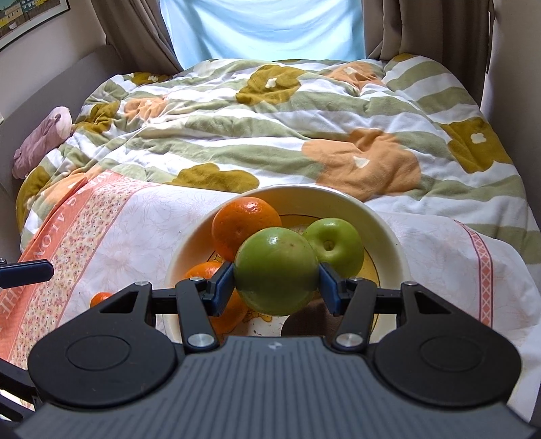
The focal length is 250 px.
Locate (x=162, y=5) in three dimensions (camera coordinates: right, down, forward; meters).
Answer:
(-0.685, -1.253, 1.065)

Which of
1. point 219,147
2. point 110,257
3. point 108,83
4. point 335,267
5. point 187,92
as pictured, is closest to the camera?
point 335,267

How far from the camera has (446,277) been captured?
7.42 inches

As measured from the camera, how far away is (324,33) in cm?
108.5

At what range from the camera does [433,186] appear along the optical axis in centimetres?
47.7

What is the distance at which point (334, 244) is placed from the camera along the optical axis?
0.18 m

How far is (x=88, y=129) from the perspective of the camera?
86.0 cm

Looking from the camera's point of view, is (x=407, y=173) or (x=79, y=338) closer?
(x=79, y=338)

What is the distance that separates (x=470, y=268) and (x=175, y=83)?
1.38 metres

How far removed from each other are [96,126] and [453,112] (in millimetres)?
1404

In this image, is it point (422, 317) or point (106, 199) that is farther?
point (106, 199)

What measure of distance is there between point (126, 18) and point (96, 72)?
0.38 metres

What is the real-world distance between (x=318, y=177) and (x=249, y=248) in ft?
1.45

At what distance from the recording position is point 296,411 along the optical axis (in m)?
0.04

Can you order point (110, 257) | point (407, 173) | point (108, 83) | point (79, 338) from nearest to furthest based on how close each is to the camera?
1. point (79, 338)
2. point (110, 257)
3. point (407, 173)
4. point (108, 83)

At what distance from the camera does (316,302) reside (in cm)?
16.6

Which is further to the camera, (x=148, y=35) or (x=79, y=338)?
(x=148, y=35)

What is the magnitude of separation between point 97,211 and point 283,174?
39.6 centimetres

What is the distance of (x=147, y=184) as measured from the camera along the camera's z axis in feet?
1.33

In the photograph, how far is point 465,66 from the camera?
772mm

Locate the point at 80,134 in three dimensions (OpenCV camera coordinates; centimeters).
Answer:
(-85.8, -32.4, 84.6)

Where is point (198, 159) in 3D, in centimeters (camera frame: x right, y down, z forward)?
(-21.6, -14.1, 70.3)

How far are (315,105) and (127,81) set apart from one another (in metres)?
1.14
